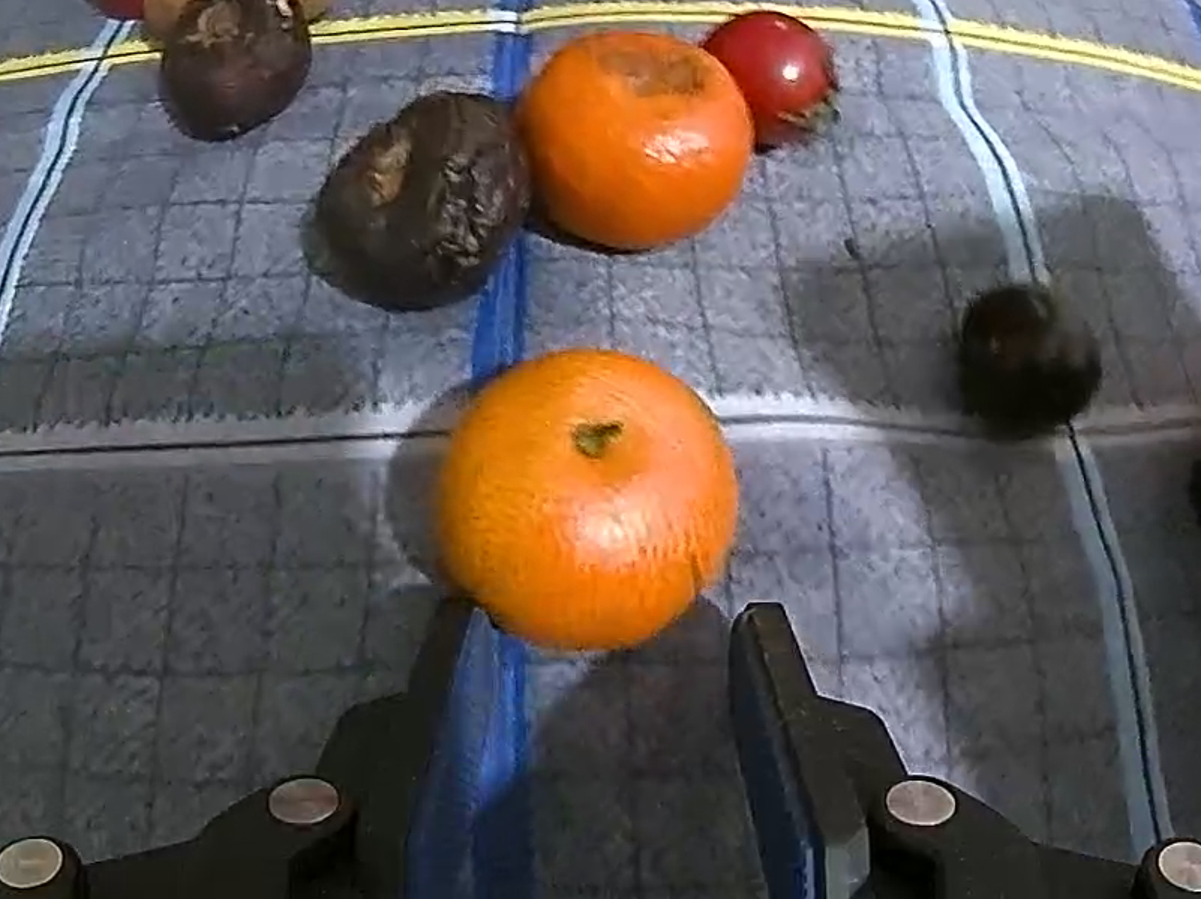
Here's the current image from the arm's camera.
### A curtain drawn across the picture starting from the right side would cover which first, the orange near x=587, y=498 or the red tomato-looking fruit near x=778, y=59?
The red tomato-looking fruit.

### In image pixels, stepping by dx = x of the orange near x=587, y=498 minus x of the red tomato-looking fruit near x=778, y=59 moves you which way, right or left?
Left.

